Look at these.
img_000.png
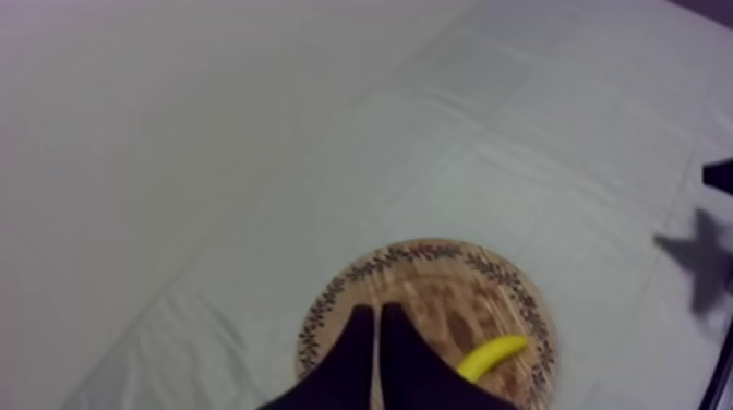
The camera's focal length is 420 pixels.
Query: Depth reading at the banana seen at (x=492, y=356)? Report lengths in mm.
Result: 437
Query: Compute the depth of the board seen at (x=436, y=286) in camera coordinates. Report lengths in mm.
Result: 533
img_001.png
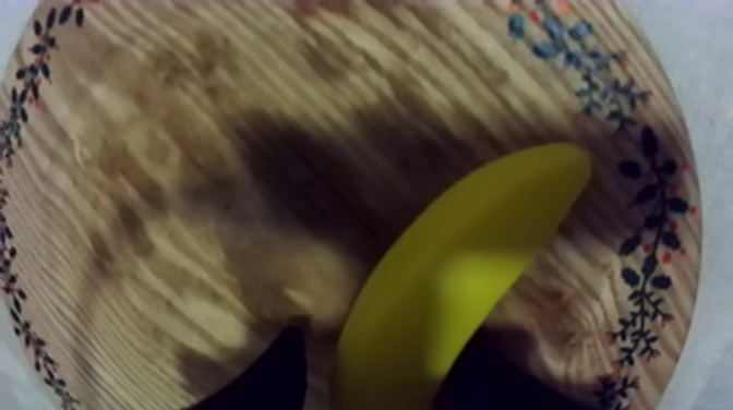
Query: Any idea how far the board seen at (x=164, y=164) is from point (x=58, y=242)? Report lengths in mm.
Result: 79
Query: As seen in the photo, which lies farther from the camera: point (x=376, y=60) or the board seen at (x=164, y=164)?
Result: board seen at (x=164, y=164)
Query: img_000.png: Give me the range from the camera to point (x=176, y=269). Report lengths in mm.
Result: 608
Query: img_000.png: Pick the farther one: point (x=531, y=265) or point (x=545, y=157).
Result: point (x=545, y=157)
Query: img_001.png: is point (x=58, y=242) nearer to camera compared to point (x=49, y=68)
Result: no
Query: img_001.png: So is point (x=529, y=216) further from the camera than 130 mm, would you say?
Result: no
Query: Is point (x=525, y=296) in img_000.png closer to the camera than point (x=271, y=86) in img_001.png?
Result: no
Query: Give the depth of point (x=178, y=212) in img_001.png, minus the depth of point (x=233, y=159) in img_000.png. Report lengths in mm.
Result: -456
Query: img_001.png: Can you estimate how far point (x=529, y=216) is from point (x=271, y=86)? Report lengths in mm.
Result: 85
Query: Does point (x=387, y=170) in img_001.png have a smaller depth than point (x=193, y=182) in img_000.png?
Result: yes
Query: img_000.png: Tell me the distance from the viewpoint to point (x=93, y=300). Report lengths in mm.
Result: 515
